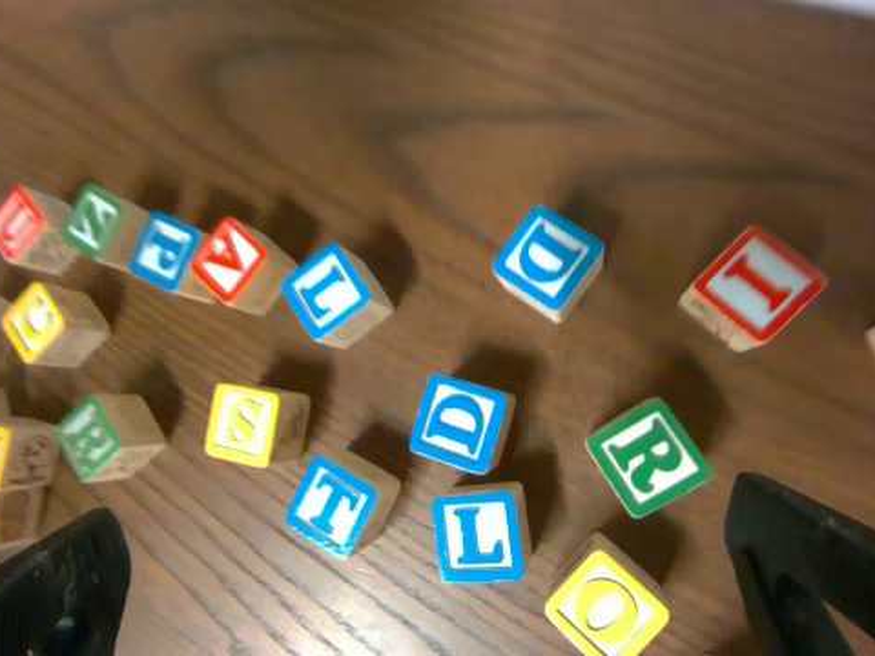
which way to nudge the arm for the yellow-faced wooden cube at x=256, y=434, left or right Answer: My answer: left.
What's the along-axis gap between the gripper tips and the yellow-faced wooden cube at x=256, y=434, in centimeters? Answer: Roughly 12.8 centimeters.
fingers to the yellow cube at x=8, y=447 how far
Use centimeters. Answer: roughly 26.6 centimeters
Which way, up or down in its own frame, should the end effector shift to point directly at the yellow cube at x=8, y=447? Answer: In the tool frame, the vertical direction toward the yellow cube at x=8, y=447 is down.
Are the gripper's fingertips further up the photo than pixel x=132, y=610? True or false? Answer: True.
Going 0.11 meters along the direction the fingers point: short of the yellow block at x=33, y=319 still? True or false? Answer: True.
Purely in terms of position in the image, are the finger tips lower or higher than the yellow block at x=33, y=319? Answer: The finger tips are lower in the image.
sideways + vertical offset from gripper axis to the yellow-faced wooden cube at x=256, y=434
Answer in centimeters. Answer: The gripper should go 6.2 centimeters to the left and 6.9 centimeters down.
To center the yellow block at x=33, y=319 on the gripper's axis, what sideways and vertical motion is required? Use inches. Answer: In the gripper's frame, pointing the fingers straight at the yellow block at x=33, y=319 calls for a shift of 7.2 inches to the left and 1.8 inches down.
